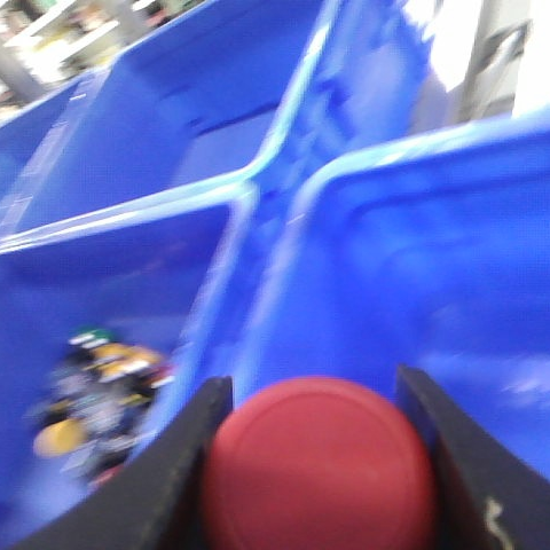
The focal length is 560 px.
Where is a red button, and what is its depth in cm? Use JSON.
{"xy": [319, 464], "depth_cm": 8.7}
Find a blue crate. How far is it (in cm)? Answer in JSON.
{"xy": [494, 254], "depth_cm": 34.0}
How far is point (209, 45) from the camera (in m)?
0.677
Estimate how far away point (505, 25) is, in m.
0.589
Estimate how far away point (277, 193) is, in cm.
38.8
